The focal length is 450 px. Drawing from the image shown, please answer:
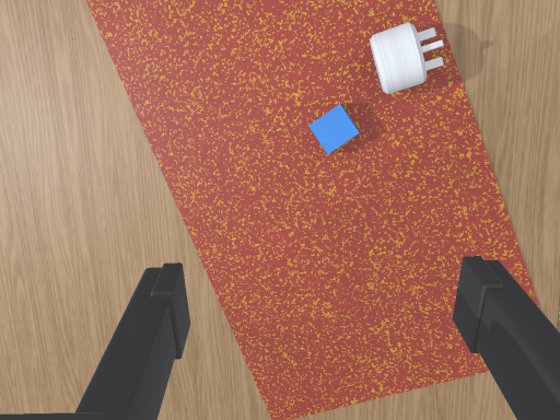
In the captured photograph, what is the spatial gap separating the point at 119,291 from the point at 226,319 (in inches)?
4.43

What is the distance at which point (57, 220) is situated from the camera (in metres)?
0.448

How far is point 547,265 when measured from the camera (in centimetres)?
36.9

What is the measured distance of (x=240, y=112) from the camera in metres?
0.389

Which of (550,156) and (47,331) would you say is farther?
(47,331)

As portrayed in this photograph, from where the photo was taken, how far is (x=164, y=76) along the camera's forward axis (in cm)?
39.5

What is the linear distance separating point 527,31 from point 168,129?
298 mm

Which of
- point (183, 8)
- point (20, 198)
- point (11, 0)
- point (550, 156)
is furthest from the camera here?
point (20, 198)

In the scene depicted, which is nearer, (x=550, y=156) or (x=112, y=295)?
(x=550, y=156)

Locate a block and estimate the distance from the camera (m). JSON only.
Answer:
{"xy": [334, 128], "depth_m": 0.360}

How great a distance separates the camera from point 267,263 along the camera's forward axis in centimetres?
41.4

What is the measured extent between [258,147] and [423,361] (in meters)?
0.241

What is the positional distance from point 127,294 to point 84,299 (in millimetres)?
49

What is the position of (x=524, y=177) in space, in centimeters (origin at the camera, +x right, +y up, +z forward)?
(19.4, 2.6, 35.9)

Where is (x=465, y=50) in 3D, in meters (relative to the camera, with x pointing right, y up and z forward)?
(0.142, 0.122, 0.348)

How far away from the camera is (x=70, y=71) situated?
0.413 metres

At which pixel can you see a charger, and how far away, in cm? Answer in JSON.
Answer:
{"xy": [403, 56], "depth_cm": 32.0}

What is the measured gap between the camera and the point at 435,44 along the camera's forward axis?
1.054 feet

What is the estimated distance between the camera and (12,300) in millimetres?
479
